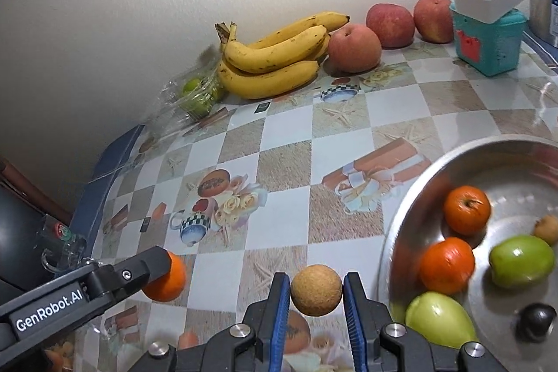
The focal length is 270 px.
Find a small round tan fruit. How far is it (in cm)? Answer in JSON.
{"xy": [315, 286], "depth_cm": 11.7}
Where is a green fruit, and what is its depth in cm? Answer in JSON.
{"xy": [523, 259], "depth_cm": 12.9}
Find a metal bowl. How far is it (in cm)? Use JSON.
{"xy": [530, 179], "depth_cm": 17.1}
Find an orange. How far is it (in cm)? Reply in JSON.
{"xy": [448, 265], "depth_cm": 14.6}
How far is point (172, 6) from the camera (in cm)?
33.9
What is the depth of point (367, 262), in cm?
20.4
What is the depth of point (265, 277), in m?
0.229
